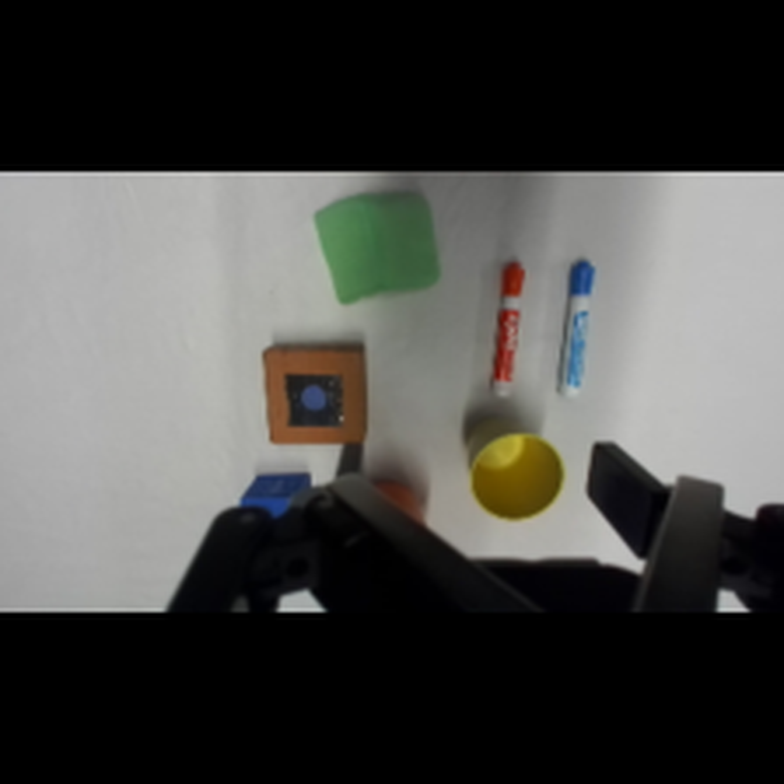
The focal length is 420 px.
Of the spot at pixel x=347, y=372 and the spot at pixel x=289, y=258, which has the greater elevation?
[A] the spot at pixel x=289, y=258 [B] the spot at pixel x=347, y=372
B

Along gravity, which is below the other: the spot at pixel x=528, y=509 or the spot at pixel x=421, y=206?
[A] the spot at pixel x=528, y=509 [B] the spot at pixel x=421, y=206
B

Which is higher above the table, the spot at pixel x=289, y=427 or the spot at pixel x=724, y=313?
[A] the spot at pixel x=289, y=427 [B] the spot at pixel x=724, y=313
A

